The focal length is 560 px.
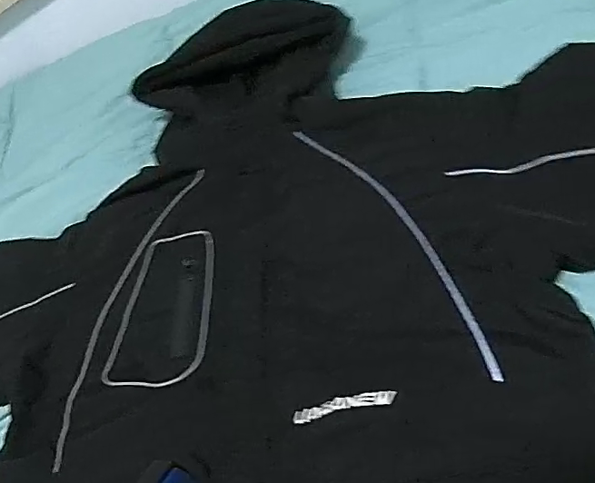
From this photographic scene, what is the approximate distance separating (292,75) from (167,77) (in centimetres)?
18.5

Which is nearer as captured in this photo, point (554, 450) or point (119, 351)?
point (554, 450)

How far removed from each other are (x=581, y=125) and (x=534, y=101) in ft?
0.193

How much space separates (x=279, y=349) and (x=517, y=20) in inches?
19.12

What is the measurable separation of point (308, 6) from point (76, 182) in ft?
1.288

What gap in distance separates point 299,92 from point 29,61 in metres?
0.682

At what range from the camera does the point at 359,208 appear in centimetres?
52.4

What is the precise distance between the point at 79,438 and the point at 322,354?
0.789 feet

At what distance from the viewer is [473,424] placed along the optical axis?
35.4 cm

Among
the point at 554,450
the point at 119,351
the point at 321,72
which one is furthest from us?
the point at 321,72

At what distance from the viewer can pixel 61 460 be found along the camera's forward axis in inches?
18.00

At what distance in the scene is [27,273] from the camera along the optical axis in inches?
25.04

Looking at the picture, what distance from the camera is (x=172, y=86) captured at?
750 mm

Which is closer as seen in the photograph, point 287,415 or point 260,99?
point 287,415

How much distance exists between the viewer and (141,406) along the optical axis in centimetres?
47.3

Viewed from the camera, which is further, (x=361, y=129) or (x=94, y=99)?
(x=94, y=99)

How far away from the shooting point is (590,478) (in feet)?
0.965

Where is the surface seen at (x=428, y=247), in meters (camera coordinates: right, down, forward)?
(0.109, 0.004, 0.466)

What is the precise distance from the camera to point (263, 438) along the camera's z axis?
410 mm

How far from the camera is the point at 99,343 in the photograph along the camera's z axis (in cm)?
54.0

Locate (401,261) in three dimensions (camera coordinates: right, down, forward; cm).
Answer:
(8.7, 1.7, 46.8)

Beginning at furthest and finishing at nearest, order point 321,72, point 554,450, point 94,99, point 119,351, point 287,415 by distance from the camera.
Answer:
point 94,99 > point 321,72 > point 119,351 > point 287,415 > point 554,450

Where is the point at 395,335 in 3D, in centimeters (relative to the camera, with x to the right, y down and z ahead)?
(7.4, 7.2, 42.6)
